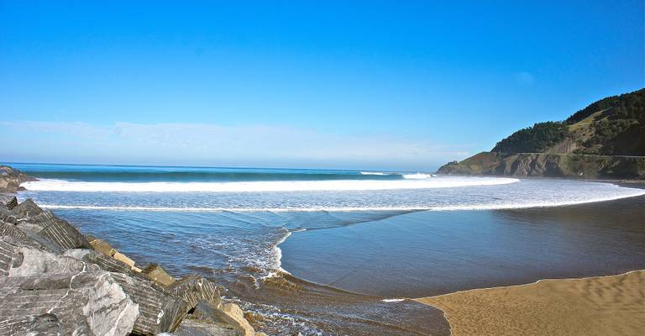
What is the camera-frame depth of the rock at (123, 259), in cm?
597.7
